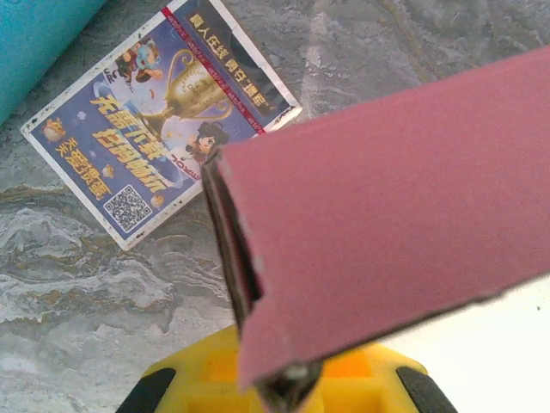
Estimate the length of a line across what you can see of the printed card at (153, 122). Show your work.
True span ≈ 8.7 cm
Edge pixels: (70, 189), (252, 44)
Span in the image = sqrt((252 - 70)^2 + (189 - 44)^2) = 233 px
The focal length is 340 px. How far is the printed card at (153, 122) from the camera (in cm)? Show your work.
Distance from the camera = focal length * true span / span in the image = 340 * 8.7 / 233 = 12.7 cm
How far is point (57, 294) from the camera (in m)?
0.149
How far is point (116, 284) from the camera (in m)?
0.150
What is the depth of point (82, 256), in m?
0.148
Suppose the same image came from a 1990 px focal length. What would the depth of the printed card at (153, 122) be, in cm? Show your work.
Distance from the camera = focal length * true span / span in the image = 1990 * 8.7 / 233 = 74.3 cm
